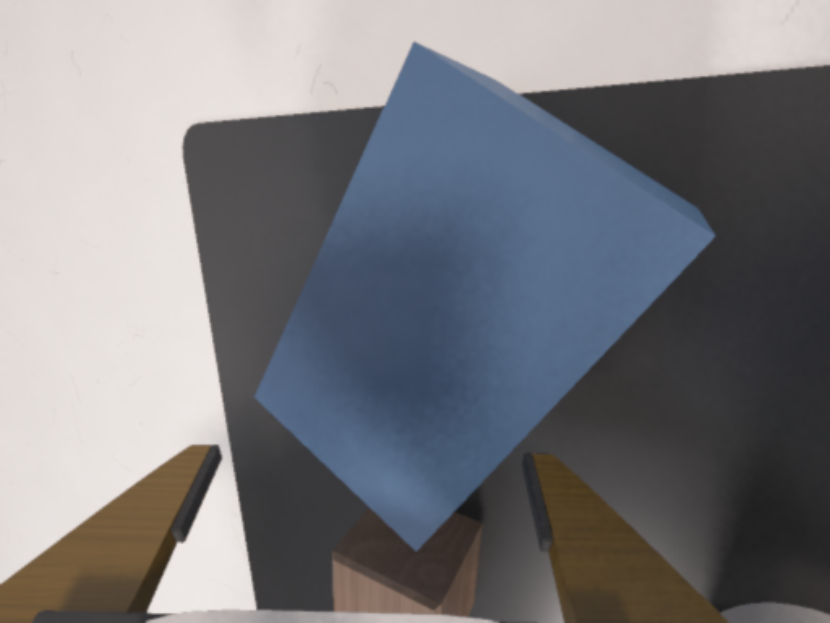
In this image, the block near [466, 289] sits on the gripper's right.
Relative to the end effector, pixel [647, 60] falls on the right.
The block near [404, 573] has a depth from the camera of 13.0 cm.
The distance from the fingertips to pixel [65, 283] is 20.4 cm.
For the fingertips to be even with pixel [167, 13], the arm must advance 10.1 cm.
